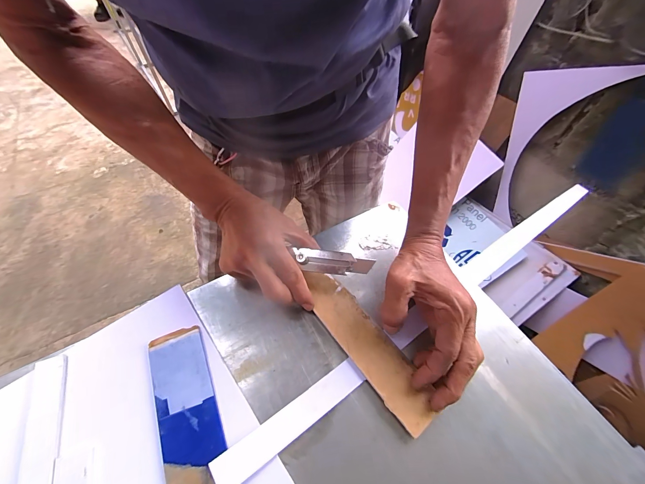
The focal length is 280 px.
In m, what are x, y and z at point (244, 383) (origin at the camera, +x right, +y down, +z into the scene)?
(-0.078, 0.140, 0.276)

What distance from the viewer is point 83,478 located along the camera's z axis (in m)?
0.227

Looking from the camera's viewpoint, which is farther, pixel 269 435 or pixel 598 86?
pixel 598 86

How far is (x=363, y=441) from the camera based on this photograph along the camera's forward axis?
0.253m

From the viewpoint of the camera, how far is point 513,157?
87.0 cm

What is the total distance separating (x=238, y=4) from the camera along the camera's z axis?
0.198 m

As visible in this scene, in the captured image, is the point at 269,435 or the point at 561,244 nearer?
the point at 269,435

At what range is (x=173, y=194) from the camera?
4.605ft

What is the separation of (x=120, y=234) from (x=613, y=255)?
1796 millimetres

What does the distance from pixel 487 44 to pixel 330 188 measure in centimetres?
28.8

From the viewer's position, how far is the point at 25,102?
188.4 centimetres

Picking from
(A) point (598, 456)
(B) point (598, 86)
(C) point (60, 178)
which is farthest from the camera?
(C) point (60, 178)

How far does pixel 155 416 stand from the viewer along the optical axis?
254mm

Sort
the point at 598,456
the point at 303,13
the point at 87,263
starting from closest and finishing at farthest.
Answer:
1. the point at 303,13
2. the point at 598,456
3. the point at 87,263

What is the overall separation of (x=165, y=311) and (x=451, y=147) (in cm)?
35.4

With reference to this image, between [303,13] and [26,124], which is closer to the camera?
[303,13]

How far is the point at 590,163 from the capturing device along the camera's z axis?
742 millimetres

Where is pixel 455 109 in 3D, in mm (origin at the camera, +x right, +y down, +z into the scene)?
(135, -134, 282)

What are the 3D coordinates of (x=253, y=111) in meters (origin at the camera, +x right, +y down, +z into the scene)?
(-0.069, -0.130, 0.279)

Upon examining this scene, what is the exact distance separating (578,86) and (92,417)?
1.103 metres

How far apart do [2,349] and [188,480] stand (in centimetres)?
126.2

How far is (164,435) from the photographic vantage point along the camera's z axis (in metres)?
0.246

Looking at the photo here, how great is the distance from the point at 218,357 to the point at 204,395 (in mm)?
36
